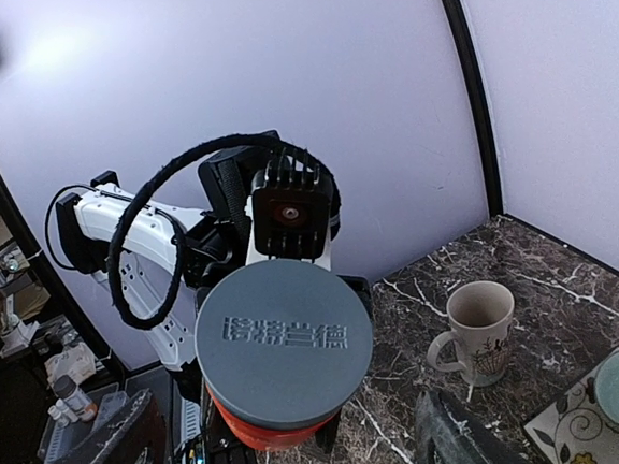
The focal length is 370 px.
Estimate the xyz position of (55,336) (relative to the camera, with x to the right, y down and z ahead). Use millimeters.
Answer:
(-829, 351, 976)

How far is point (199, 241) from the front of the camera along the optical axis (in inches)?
12.37

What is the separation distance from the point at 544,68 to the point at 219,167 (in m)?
0.636

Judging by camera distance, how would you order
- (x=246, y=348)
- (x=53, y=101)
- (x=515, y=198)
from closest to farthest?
(x=246, y=348)
(x=53, y=101)
(x=515, y=198)

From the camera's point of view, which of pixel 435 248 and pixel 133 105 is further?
pixel 435 248

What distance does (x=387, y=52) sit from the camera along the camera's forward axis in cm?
68.0

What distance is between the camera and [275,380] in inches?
3.67

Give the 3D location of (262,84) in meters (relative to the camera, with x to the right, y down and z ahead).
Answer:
(-0.084, -0.272, 0.639)

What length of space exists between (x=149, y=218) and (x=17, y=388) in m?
3.145

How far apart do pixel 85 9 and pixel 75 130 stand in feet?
0.752

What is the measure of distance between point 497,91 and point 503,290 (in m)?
0.490

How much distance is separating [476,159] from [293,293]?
85.4 centimetres

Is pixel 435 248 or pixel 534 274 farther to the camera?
pixel 435 248

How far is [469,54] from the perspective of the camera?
703mm

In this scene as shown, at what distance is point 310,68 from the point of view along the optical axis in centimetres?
65.2

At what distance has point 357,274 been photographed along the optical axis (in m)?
0.838

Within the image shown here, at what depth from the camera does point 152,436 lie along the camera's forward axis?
8.4 cm

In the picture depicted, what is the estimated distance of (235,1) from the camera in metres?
0.569

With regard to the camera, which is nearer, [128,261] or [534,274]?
[128,261]

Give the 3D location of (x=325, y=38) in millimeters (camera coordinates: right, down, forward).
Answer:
(33, -370, 638)

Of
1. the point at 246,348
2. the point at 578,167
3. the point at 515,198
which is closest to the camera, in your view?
the point at 246,348

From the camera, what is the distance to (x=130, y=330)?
0.731 meters

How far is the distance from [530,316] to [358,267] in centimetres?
39.8
